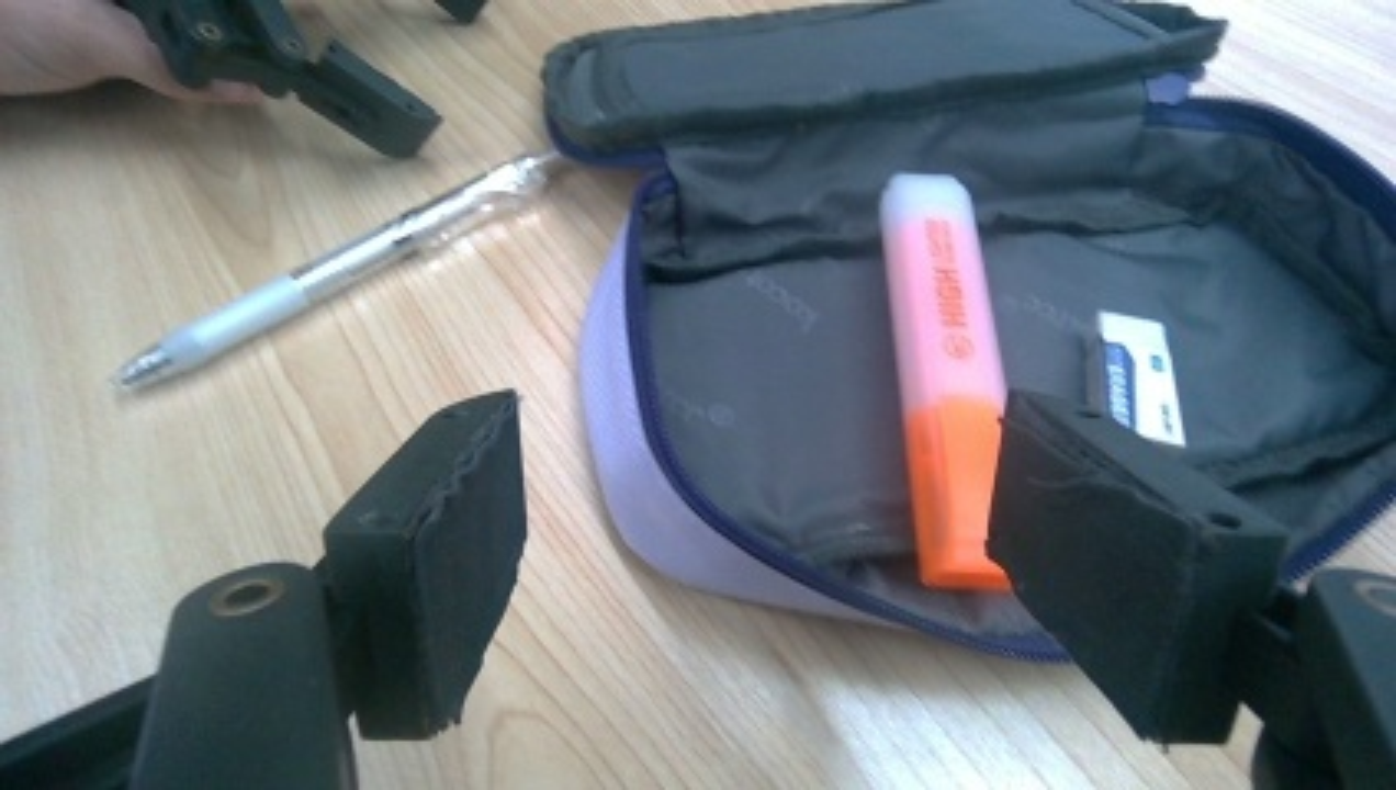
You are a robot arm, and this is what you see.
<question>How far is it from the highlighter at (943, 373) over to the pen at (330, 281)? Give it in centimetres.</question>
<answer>about 17.5 cm</answer>
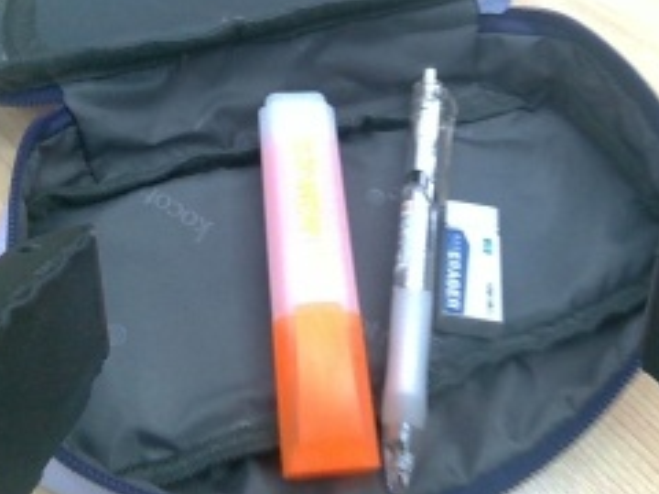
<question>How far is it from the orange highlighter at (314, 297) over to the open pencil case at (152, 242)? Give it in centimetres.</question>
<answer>about 5.9 cm</answer>
